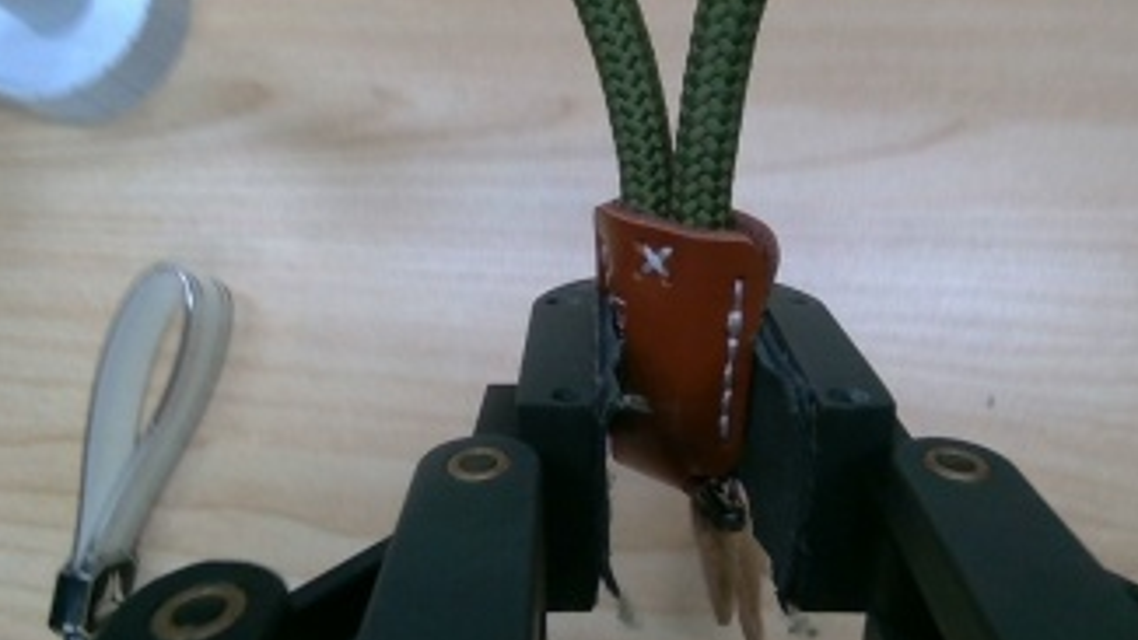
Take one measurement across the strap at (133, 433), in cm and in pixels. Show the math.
Real size ≈ 9.0 cm
Edges: (61, 634), (191, 275)
Size in the image = √((191 - 61)² + (634 - 275)²) = 382 px
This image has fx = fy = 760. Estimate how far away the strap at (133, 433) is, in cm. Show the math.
Distance from the camera = focal length × real size / size in the image = 760 × 9.0 / 382 = 17.9 cm
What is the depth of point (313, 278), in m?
0.198
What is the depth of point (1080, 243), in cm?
18.3
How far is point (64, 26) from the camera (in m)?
0.199
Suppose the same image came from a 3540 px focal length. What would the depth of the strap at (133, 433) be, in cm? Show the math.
Distance from the camera = focal length × real size / size in the image = 3540 × 9.0 / 382 = 83.4 cm
